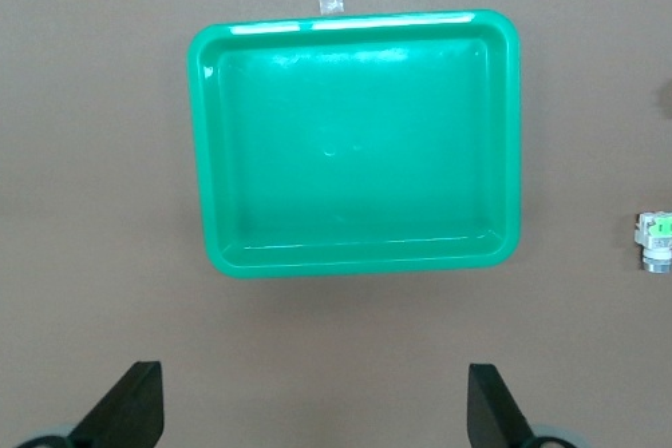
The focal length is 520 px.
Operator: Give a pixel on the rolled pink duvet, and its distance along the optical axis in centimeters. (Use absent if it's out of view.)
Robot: absent
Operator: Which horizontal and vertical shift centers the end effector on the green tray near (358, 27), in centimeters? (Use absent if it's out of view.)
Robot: 1.8 right; 18.2 up
